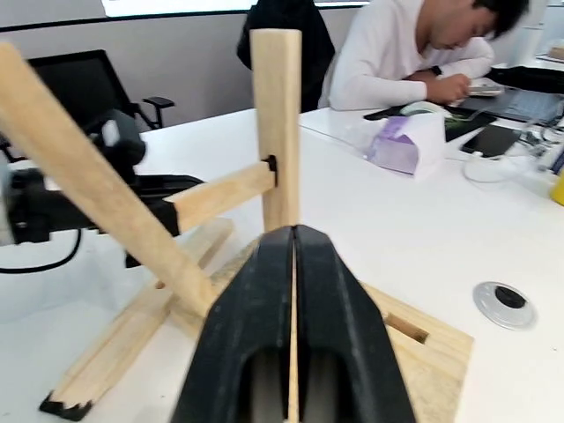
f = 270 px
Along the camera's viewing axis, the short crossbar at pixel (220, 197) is 22.4 cm out.
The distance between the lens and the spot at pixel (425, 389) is 20.0 cm.
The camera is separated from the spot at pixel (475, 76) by 100.4 cm.
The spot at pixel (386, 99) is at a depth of 78.2 cm.
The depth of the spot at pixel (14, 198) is 19.7 cm.
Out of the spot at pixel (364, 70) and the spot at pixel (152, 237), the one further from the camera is the spot at pixel (364, 70).
